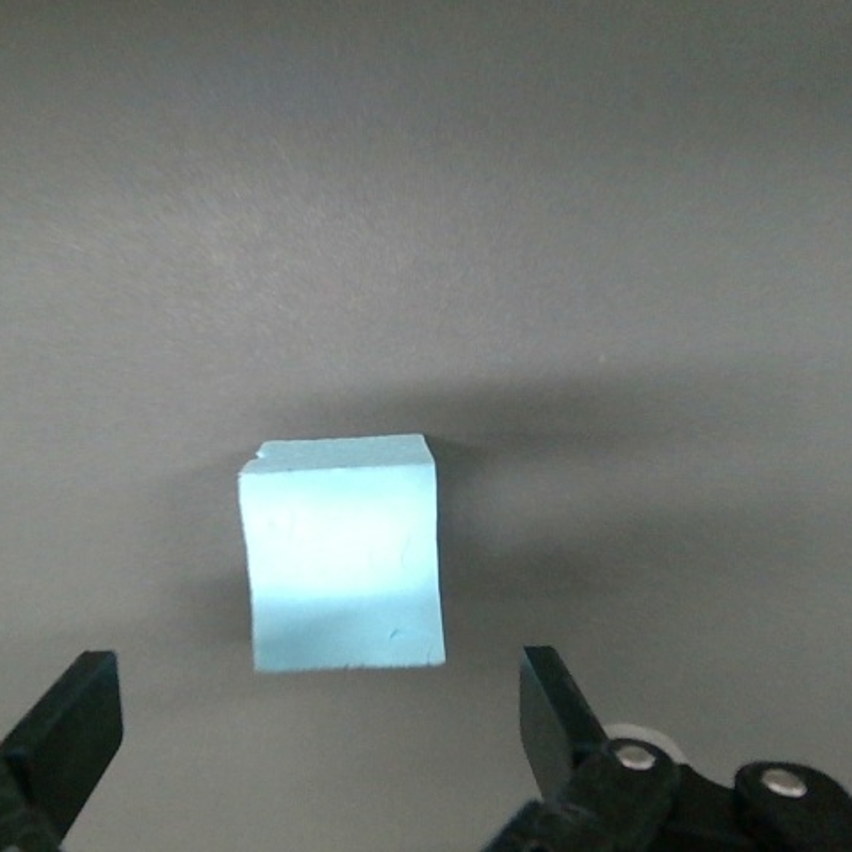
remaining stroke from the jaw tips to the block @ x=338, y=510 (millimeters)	32
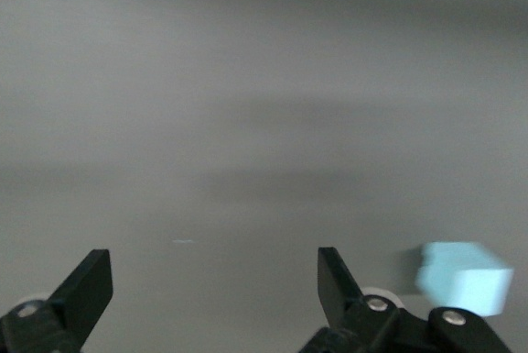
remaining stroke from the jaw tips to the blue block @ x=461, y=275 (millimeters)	228
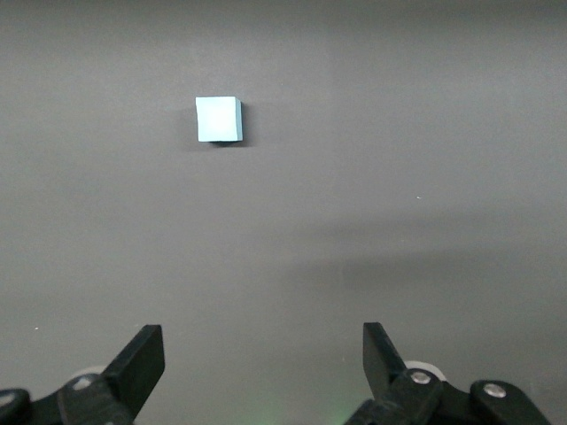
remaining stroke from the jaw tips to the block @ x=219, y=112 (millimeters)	344
